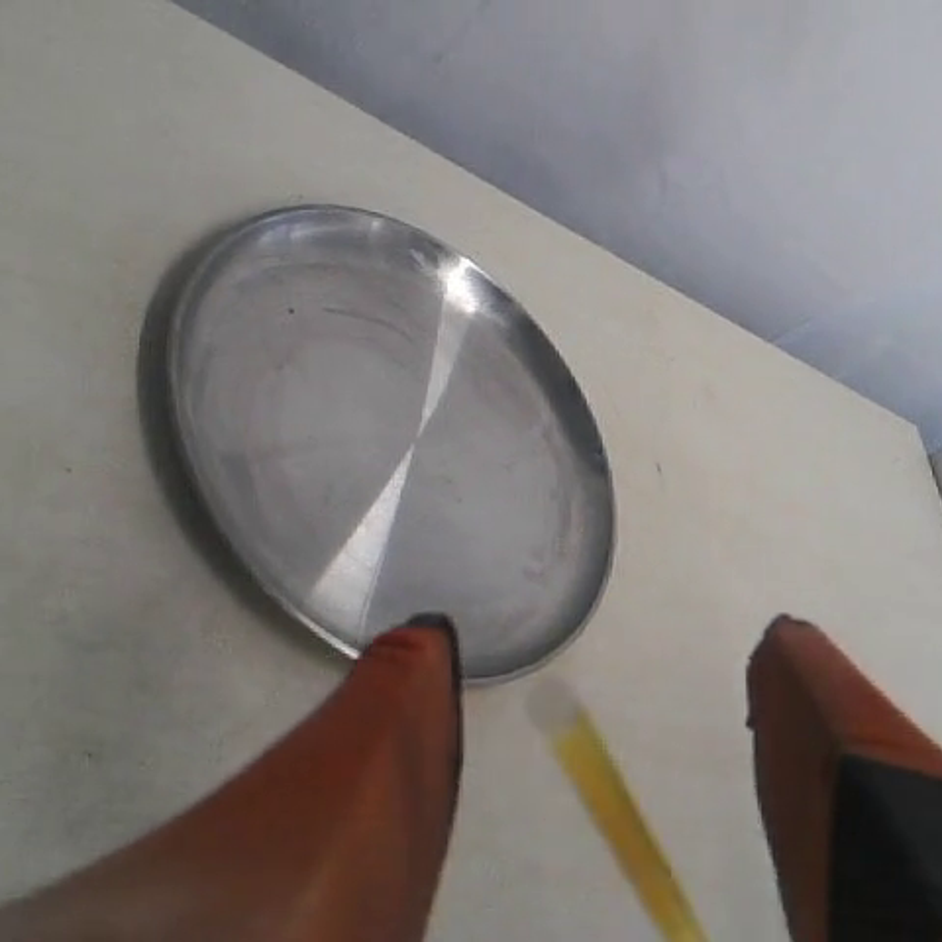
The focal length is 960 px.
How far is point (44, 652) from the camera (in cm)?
32.6
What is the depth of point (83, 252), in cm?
40.1
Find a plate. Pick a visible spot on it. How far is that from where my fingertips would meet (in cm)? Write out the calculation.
Where the fingertips would meet: pixel (619, 684), depth ~ 12.0 cm
Plate: pixel (393, 446), depth ~ 47.4 cm
Ahead = object depth - fingertip depth = 47.4 - 12.0 = 35.4 cm
Right of the fingertips ~ -10.6 cm
Down from the fingertips ~ -2.3 cm
Straight-line distance = sqrt(ahead**2 + right**2 + down**2) = sqrt(35.4**2 + (-10.6)**2 + (-2.3)**2) = 37.0 cm
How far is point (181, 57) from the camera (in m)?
0.488
